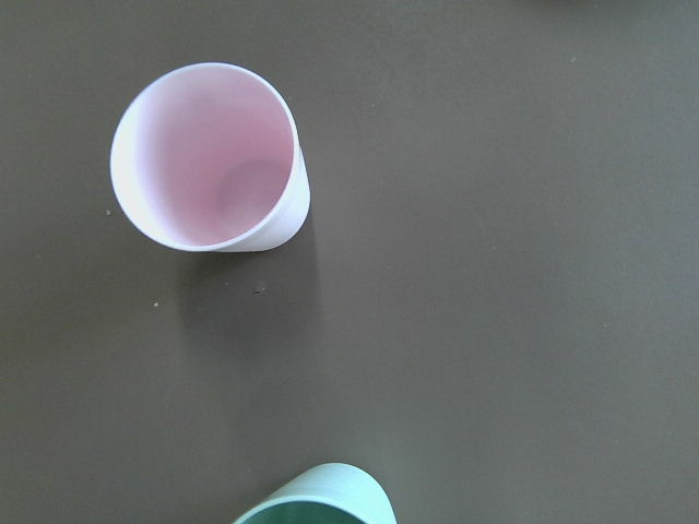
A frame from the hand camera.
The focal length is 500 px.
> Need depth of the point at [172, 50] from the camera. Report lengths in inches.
11.7 inches.
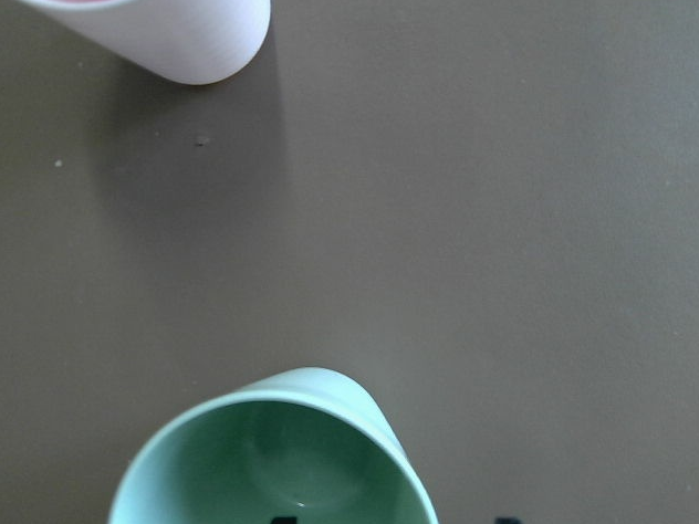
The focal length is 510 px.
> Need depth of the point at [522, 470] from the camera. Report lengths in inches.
7.7 inches.
